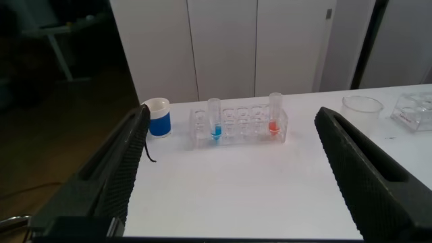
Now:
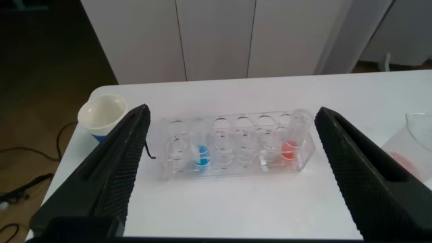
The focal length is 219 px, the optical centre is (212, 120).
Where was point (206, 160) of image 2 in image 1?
[219, 131]
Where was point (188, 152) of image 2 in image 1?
[208, 124]
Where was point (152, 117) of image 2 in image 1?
[182, 119]
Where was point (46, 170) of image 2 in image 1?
hidden
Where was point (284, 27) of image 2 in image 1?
[279, 76]
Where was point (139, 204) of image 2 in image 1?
[175, 161]
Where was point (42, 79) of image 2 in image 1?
[81, 131]
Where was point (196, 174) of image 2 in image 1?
[213, 145]
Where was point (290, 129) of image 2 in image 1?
[272, 109]
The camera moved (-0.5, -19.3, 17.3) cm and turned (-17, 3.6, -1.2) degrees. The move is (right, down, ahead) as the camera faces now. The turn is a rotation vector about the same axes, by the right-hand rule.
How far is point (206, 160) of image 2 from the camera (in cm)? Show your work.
Same point in image 1: (219, 131)
Lens distortion: small
Without the rotation = (219, 131) rotated by (17, -3.6, 1.2) degrees = (206, 65)
Parallax in y = 65 - 160 = -95 px
Pixels from centre = 65 - 120 = -55 px
Depth = (focal length × move down - pixels from centre × move ahead) / parallax = (219 × (-19.3) - (-55) × 17.3) / (-95) = (-4226.7 - (-951.5)) / (-95) = -3275.2 / (-95) = 34.5 cm
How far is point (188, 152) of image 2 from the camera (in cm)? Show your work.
Same point in image 1: (208, 124)
Lens distortion: small
Without the rotation = (208, 124) rotated by (17, -3.6, 1.2) degrees = (194, 57)
Parallax in y = 57 - 152 = -95 px
Pixels from centre = 57 - 120 = -63 px
Depth = (focal length × move down - pixels from centre × move ahead) / parallax = (219 × (-19.3) - (-63) × 17.3) / (-95) = (-4226.7 - (-1089.9)) / (-95) = -3136.8 / (-95) = 33.0 cm
